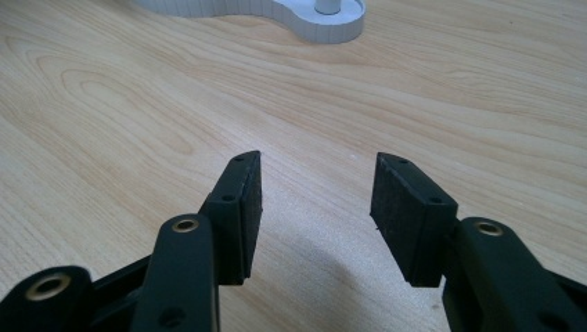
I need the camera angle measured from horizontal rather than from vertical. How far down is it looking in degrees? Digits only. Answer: 53
